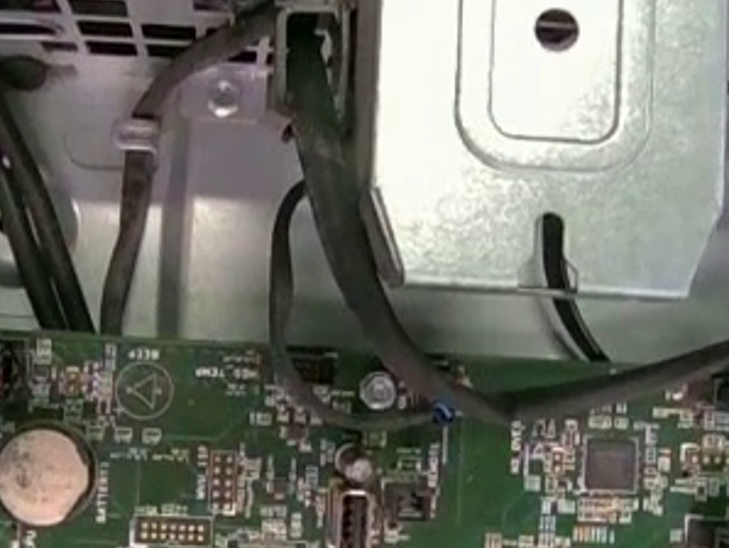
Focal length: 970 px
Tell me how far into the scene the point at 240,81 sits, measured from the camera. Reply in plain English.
It's roughly 22.4 cm from the lens.
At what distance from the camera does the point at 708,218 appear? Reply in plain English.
14.0 cm from the camera.
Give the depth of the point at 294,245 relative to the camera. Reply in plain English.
Close to 22.7 cm.
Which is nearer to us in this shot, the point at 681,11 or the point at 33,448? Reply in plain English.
The point at 681,11 is nearer the lens.
